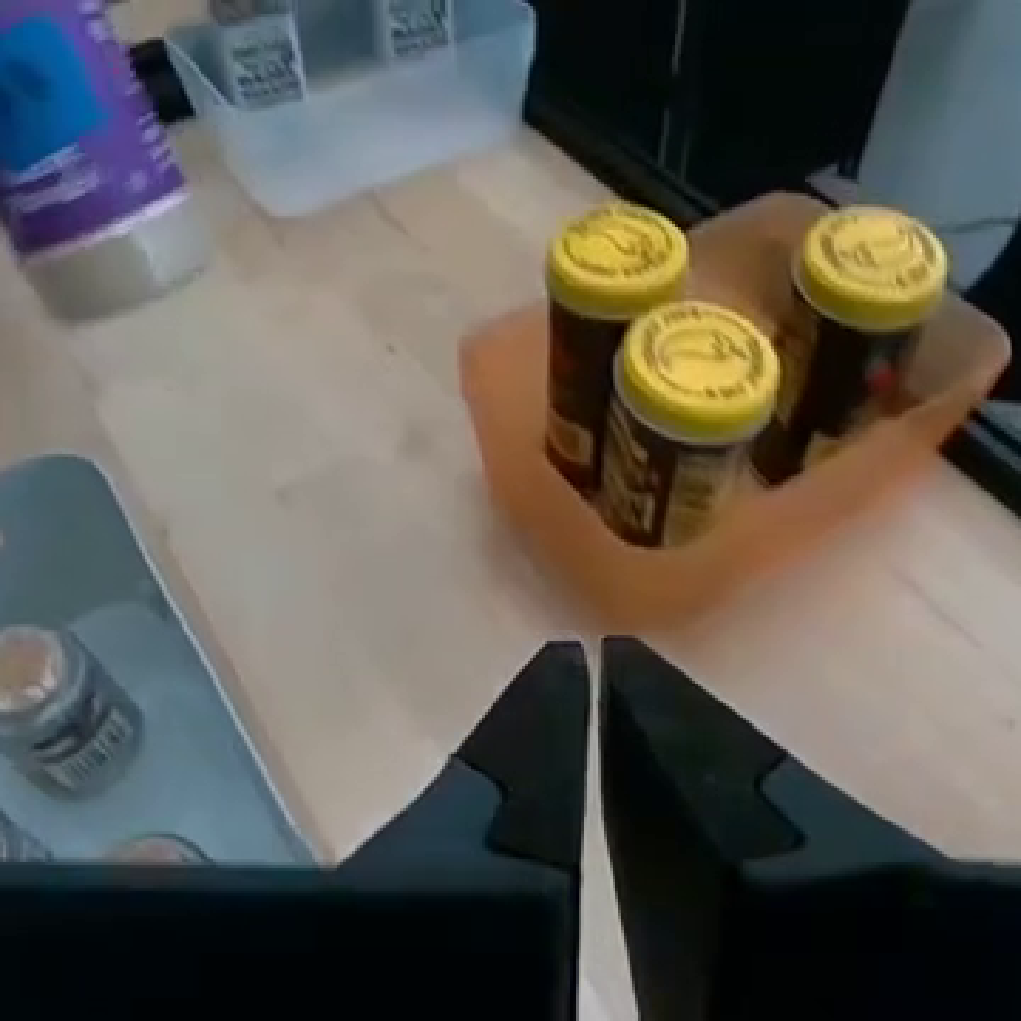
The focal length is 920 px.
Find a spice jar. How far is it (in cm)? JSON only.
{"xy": [616, 270], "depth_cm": 30.4}
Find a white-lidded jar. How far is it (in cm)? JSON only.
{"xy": [18, 60], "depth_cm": 19.2}
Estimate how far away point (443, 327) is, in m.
0.454
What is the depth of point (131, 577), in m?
0.342
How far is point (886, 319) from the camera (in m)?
0.302
